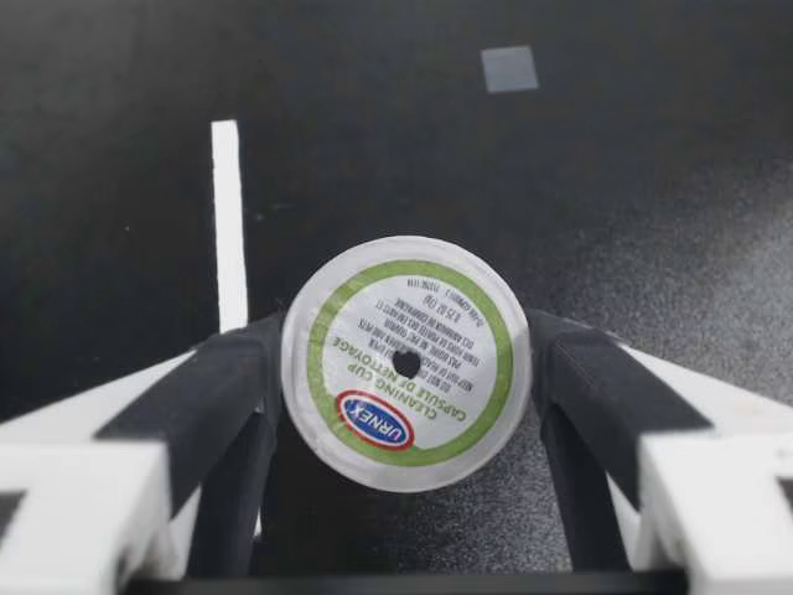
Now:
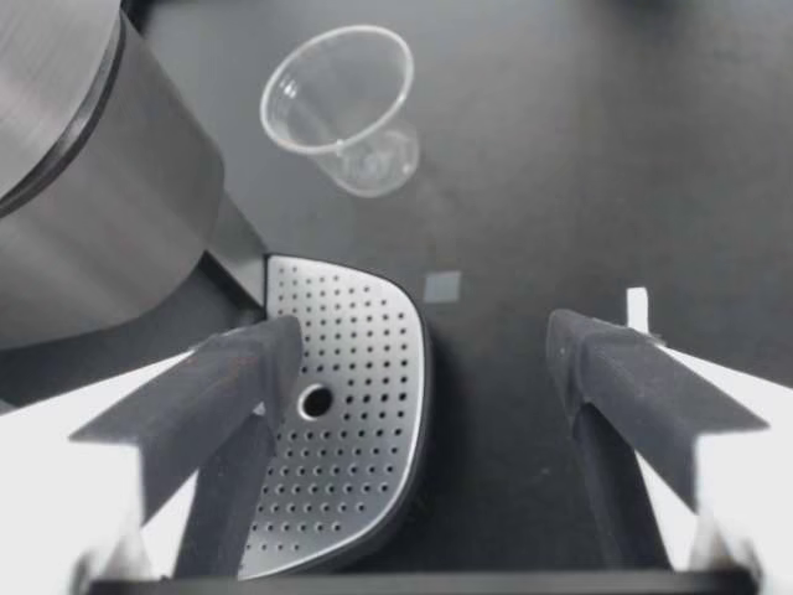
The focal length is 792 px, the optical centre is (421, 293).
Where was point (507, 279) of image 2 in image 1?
[57, 125]
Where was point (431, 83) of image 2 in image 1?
out of view
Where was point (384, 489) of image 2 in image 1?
out of view
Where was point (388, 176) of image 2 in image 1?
out of view
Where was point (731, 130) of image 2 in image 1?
out of view
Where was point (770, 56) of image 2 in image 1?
out of view
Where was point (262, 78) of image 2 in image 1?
out of view
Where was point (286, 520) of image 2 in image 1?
out of view
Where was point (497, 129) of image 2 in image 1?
out of view
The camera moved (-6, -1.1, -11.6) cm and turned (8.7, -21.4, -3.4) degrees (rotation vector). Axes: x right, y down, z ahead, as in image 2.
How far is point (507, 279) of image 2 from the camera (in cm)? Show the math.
Same point in image 1: (57, 125)
Lens distortion: small
Without the rotation = (57, 125) rotated by (-8.7, 21.4, 3.4) degrees = (385, 247)
Parallax in x = 385 - 507 = -122 px
Pixels from centre = 385 - 421 = -36 px
Depth = (focal length × move right - pixels from centre × move ahead) / parallax = (792 × (-6) - (-36) × (-11.6)) / (-122) = (-4752 - 417.6) / (-122) = -5169.6 / (-122) = 42.4 cm
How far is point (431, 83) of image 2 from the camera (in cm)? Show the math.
Same point in image 1: out of view, so can't triangulate
Depth by eye ≈ 51.2 cm
